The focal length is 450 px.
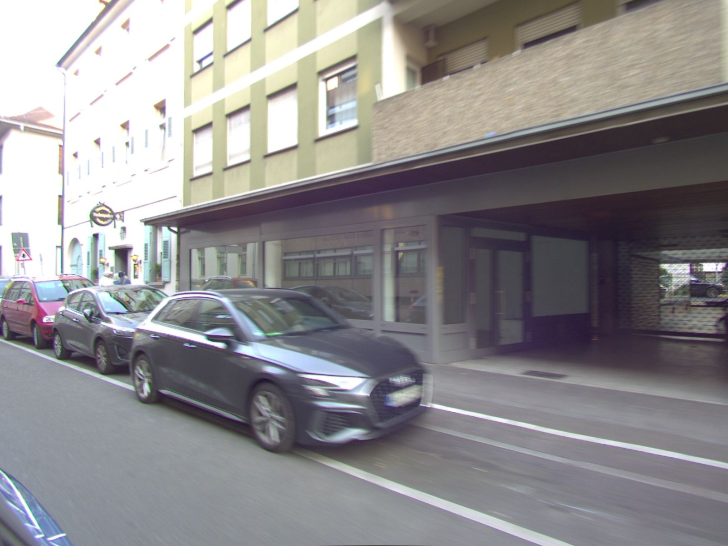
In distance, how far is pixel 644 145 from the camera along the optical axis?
548 cm

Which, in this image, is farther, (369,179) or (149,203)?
(149,203)

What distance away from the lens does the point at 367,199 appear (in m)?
8.63

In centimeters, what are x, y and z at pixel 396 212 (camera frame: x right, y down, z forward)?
(58, -106, 817)

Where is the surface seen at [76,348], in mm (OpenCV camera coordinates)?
(-5440, 1391, 8793)

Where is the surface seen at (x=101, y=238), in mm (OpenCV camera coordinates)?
(-10401, -1342, 18400)

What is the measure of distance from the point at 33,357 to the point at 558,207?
10.7 m

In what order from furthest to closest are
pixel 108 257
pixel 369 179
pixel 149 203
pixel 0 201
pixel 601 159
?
pixel 0 201 → pixel 108 257 → pixel 149 203 → pixel 369 179 → pixel 601 159

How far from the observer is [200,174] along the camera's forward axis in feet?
44.2

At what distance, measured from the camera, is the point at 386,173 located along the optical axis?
284 inches

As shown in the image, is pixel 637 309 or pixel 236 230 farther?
pixel 637 309

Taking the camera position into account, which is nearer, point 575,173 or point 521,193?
point 575,173

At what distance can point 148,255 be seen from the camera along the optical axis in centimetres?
1546

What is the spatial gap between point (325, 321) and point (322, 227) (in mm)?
4527

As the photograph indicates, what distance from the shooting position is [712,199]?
6554 millimetres

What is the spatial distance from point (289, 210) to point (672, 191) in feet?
23.8

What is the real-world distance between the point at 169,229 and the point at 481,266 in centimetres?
938

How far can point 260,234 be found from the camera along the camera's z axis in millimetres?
11031

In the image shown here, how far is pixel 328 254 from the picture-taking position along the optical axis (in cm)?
1708

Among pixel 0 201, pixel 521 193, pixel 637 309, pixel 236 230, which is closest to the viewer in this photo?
pixel 521 193

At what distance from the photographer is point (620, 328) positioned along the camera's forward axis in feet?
40.0

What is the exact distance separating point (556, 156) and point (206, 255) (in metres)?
11.2

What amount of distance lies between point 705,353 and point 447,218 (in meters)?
5.53
